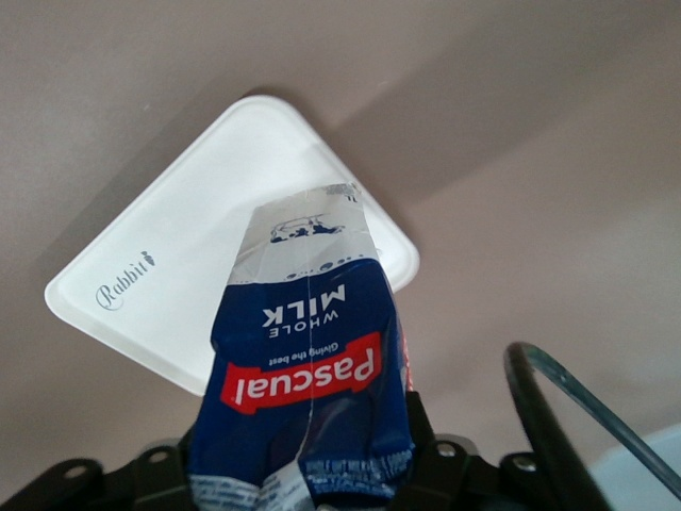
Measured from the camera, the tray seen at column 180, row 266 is 36.2cm away.
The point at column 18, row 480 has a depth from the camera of 54.5cm.
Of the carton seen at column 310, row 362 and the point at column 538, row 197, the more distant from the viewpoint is the point at column 538, row 197.
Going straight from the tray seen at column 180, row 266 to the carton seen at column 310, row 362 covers 26.9cm.
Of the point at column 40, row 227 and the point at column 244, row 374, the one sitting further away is the point at column 40, row 227.
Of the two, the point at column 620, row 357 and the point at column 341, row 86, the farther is the point at column 620, row 357.
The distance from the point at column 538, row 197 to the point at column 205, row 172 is 28.5cm.
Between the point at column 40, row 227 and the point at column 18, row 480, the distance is 42.4cm.
